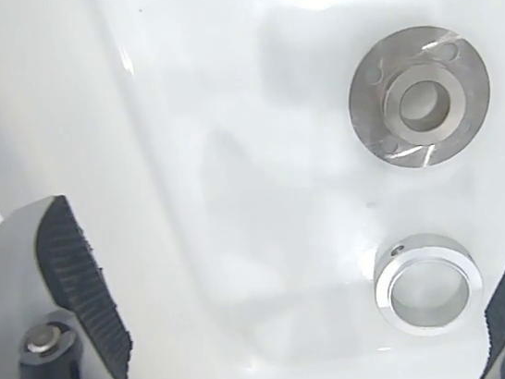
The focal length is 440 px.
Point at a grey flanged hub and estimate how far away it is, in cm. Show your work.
Pixel: (422, 84)
Edges: (419, 26), (419, 166)
Span in pixels = 166 − 26 = 140 px
Real span ≈ 5.5 cm
Depth = focal length × real span ÷ span in pixels = 440 × 5.5 ÷ 140 = 17.3 cm
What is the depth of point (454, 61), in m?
0.166
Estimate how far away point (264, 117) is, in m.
0.196
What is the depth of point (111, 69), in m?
0.195
